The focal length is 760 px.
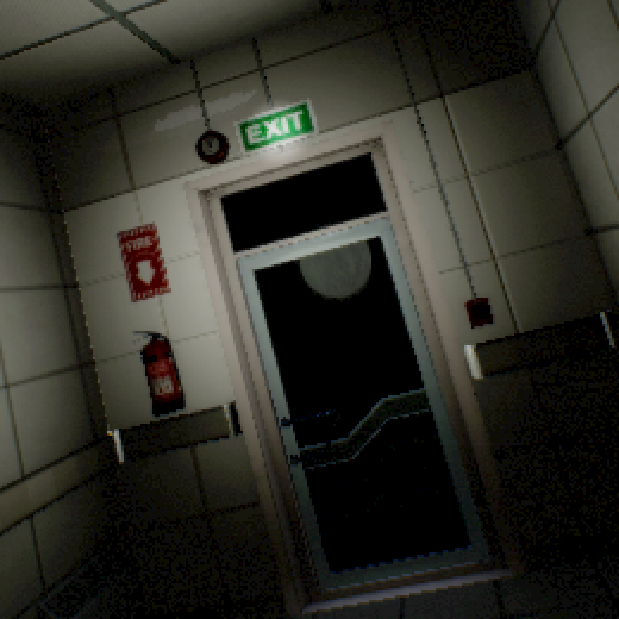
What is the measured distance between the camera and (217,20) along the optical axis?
160 inches

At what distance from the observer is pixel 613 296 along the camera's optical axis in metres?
4.15

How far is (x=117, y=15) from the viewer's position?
3671 millimetres

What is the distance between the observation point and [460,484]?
4.66m

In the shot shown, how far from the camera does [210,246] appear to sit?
4.65 meters

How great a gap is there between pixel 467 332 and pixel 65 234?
2.54 metres

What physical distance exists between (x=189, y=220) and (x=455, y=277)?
163 centimetres

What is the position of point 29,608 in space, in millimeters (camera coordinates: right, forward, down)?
(-1293, 3730, 1316)

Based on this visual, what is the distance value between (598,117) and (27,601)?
10.9 feet

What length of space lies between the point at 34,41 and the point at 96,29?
32 cm

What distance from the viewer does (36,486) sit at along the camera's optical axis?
387 centimetres

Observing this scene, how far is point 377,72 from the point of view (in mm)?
4433

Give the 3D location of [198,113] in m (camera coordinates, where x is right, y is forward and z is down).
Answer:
(-0.70, 4.63, -1.25)

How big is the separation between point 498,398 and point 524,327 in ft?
1.37

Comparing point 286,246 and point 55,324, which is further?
point 286,246

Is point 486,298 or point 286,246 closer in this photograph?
point 486,298

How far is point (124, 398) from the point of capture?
4.82 m

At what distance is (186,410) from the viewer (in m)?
4.75

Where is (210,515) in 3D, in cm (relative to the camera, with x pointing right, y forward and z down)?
(-60, 477, 115)

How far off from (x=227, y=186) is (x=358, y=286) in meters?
1.02
